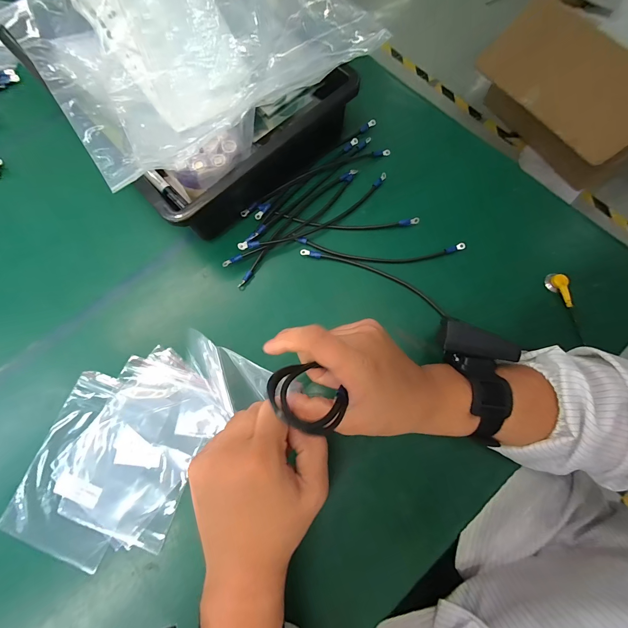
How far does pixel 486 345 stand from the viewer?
275mm

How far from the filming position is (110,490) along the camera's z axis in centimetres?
32.0

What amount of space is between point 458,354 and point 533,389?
6.2 cm

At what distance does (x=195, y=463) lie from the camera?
0.233 meters

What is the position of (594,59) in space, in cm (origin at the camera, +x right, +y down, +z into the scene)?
(100.0, -90.5, 105.5)

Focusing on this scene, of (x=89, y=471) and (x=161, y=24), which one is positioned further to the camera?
(x=161, y=24)

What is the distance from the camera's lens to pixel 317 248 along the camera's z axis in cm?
38.3

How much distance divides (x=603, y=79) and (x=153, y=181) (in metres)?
1.572

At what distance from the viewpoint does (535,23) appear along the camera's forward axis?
122.8cm

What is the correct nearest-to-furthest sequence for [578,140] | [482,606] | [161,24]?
[482,606], [161,24], [578,140]

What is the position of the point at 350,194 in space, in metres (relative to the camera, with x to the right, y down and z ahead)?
(0.050, -0.163, 0.405)

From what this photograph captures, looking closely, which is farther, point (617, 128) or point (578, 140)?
point (578, 140)

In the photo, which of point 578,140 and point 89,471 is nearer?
point 89,471

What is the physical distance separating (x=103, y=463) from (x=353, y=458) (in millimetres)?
273

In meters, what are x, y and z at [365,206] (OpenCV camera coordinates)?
(0.069, -0.145, 0.401)

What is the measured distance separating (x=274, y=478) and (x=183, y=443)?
0.165m

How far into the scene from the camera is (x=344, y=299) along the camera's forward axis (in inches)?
15.11

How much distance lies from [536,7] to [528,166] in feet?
1.971

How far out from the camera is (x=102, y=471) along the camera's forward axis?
0.324 metres

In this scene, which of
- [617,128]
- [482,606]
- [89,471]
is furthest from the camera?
[617,128]

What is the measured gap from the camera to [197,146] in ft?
1.061

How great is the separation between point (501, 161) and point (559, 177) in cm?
116.2

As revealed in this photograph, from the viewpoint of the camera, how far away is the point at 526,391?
0.814 feet
